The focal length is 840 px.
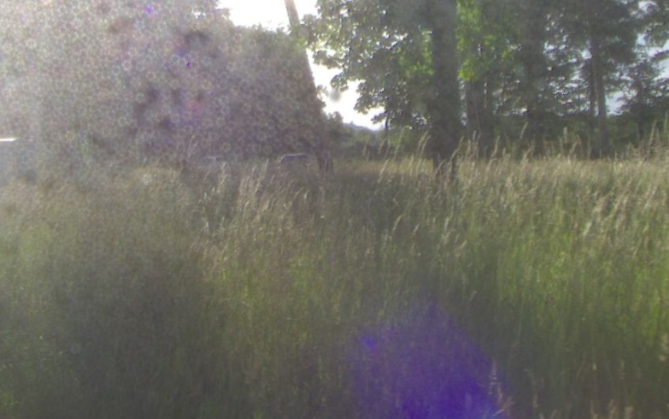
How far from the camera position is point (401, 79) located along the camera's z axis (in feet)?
69.1

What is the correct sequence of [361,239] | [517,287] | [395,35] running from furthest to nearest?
[395,35], [361,239], [517,287]

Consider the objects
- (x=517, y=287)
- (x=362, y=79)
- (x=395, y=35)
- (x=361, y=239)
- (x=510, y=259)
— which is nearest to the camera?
(x=517, y=287)

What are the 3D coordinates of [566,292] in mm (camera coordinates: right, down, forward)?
(1165, 401, 4372)

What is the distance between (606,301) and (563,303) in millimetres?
875

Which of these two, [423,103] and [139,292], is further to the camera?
[423,103]

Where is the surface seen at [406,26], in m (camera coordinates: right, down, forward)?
(1.63, -4.06, 19.35)

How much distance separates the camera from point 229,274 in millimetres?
4825

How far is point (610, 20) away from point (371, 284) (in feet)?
134

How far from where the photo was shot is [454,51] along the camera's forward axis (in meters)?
18.5

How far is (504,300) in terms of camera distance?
452 centimetres

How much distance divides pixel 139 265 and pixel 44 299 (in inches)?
23.6

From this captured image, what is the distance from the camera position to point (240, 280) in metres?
4.45

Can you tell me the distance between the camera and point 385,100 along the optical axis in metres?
21.6

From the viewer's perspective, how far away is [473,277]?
435 cm

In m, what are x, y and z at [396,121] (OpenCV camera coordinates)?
(1.53, -2.12, 21.20)

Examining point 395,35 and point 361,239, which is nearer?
point 361,239

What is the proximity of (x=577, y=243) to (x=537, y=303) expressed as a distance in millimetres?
953

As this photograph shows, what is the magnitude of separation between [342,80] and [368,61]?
72 cm

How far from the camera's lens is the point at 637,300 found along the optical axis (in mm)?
3681

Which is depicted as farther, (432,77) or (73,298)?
(432,77)

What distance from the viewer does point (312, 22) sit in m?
19.0

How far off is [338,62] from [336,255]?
1633 centimetres
